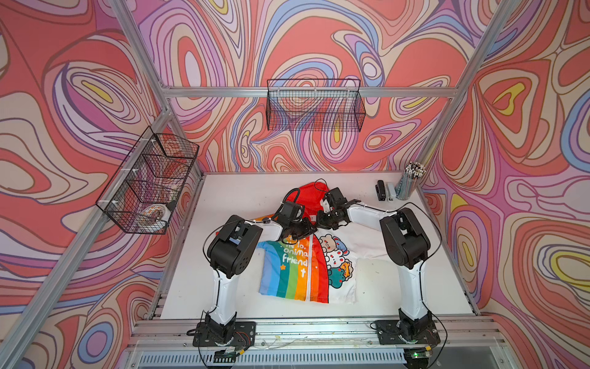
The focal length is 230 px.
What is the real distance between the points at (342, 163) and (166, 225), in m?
0.883
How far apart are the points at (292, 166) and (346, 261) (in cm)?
59.5
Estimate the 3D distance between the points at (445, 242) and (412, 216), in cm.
58.6
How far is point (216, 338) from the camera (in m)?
0.681
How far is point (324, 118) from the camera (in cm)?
103.1
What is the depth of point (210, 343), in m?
0.726
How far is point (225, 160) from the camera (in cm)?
120.1
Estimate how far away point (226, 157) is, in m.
1.187
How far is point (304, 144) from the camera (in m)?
1.133
